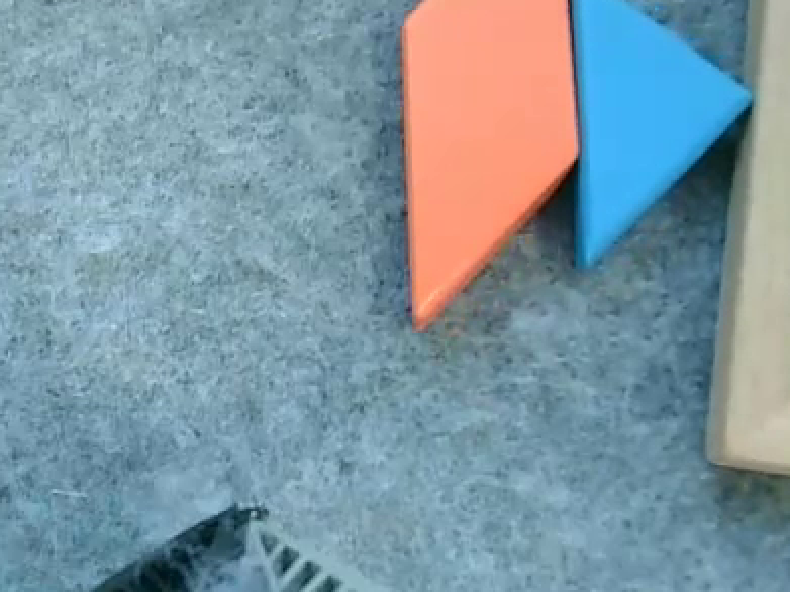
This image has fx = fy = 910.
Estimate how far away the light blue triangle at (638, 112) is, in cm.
12.5
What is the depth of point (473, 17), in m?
0.138
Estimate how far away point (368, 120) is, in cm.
14.9
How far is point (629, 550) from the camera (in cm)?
13.1
